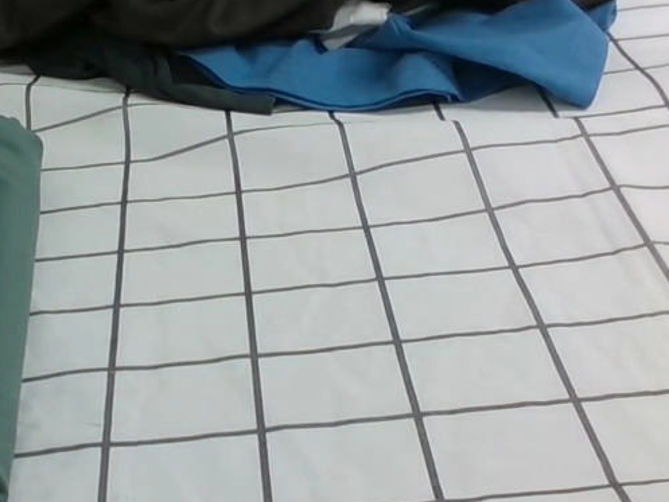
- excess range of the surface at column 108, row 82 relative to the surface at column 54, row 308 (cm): 17.2
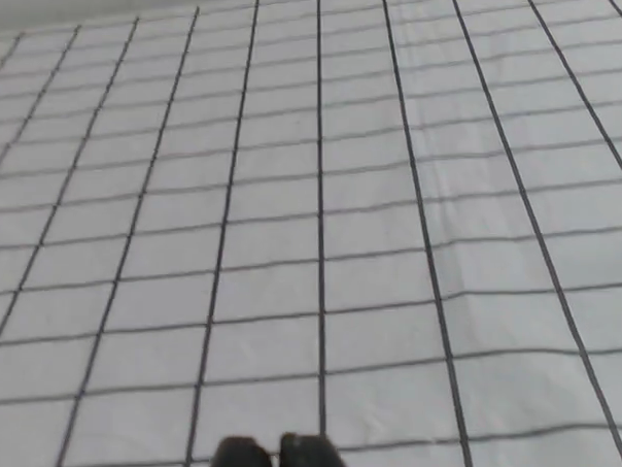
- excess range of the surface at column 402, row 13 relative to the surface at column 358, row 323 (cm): 27.4
